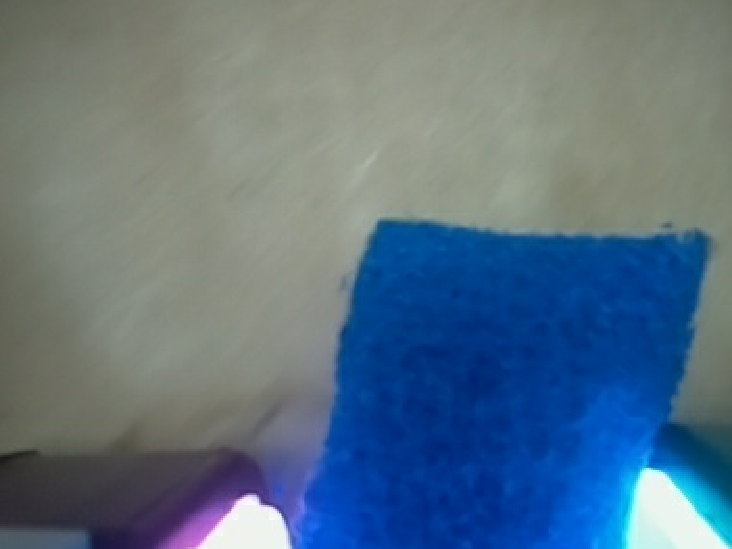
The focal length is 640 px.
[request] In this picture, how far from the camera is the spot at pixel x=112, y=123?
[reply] 0.080 m
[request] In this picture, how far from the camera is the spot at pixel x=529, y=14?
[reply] 0.074 m
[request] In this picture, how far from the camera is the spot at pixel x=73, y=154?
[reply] 0.080 m
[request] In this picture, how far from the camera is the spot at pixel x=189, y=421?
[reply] 0.077 m
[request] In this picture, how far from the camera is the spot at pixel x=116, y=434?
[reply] 0.078 m
